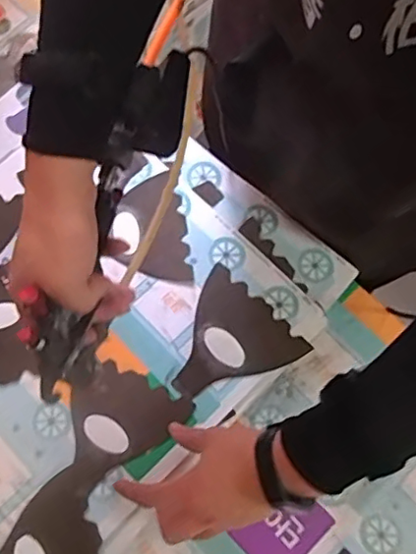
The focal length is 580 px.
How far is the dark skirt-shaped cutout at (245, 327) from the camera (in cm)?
61.5
